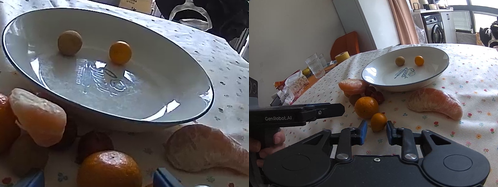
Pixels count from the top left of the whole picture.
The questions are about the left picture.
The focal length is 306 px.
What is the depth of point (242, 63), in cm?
50.0
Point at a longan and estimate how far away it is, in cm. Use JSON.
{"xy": [69, 42], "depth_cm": 32.0}
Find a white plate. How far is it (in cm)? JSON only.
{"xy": [145, 99], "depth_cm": 29.9}
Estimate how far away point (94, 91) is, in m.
0.285
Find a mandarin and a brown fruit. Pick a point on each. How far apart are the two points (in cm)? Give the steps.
Mandarin: at (109, 180), depth ≈ 17.1 cm
Brown fruit: at (28, 154), depth ≈ 18.5 cm
Offset in the image plane ≈ 5.1 cm
Depth offset = 18.5 − 17.1 = 1.4 cm
Distance = √(offset in the image plane² + depth offset²) = √(5.1² + 1.4²) = 5.3 cm
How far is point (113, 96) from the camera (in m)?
0.288
